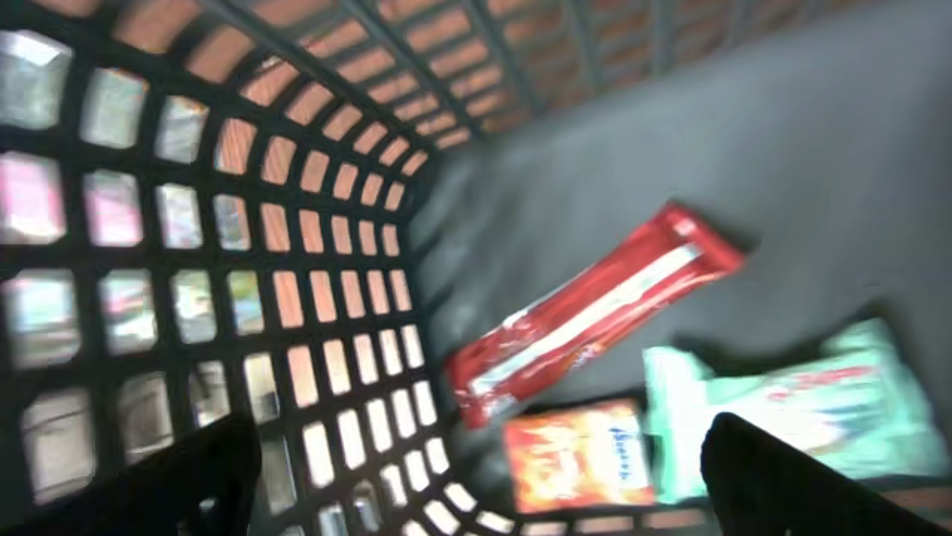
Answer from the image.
how far is the hand from the long red packet seen at (586, 311) at the finger tips
Tell me briefly. -> About 6.8 in.
How far do the arm's fingertips sit from the orange packet seen at (577, 456)? Tell me briefly. -> 7.2 in in a straight line.
How far must you still advance to be level with the pale green packet seen at (787, 402)? Tell me briefly. -> Around 4.0 in to go.
Should the TCP slide left or right to align with the pale green packet seen at (787, 402)? Tell me briefly. -> Pretty sure it's right.
